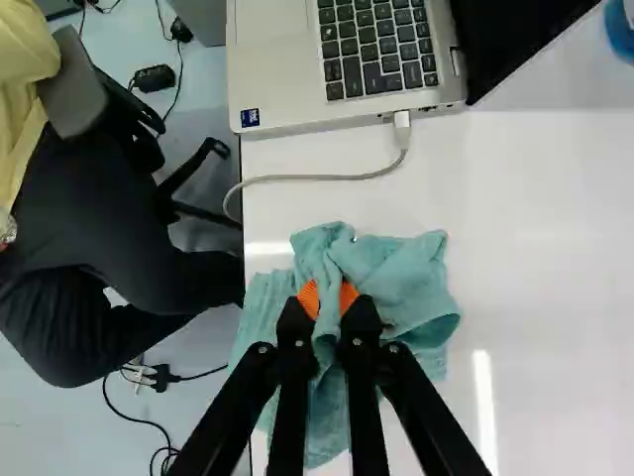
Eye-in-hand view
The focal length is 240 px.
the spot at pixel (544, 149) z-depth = 8.4 in
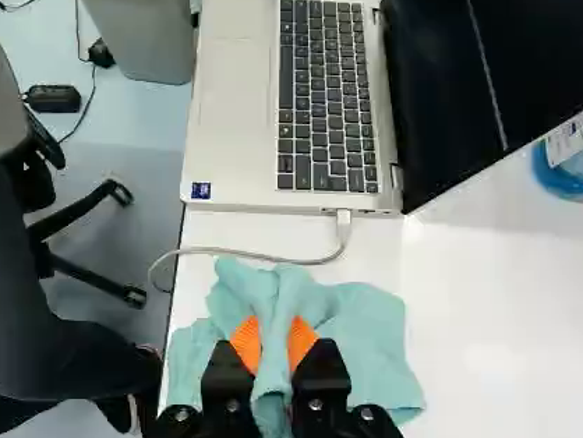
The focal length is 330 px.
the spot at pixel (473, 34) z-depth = 13.0 in
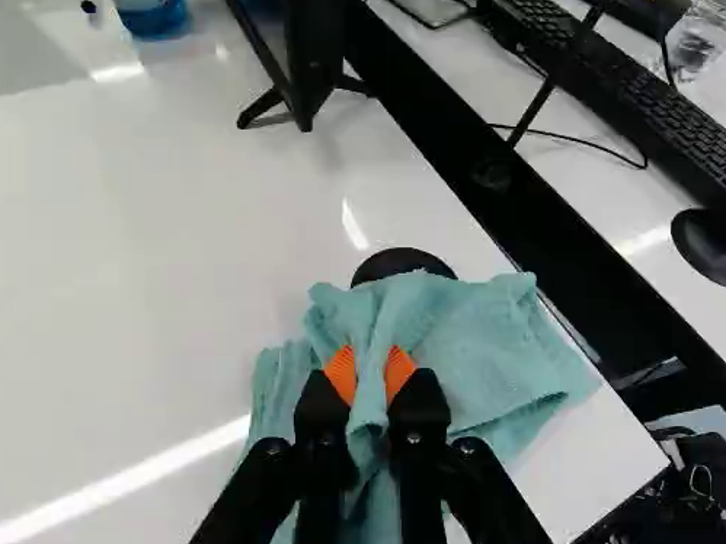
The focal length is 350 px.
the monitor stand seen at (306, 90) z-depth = 11.1 in
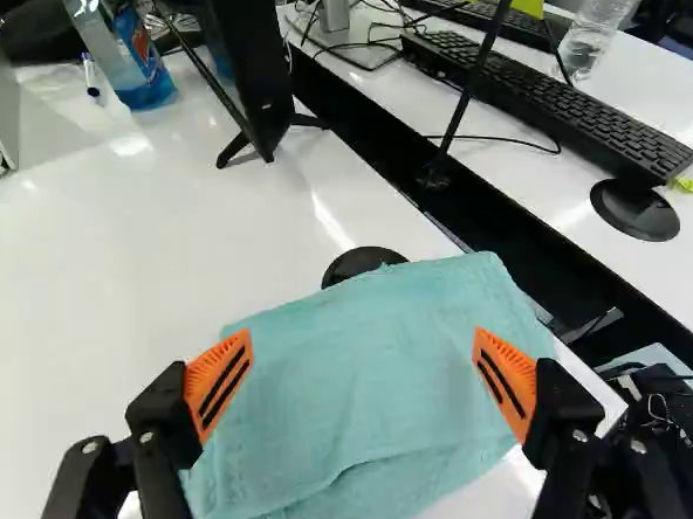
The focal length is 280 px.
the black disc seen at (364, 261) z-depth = 10.4 in
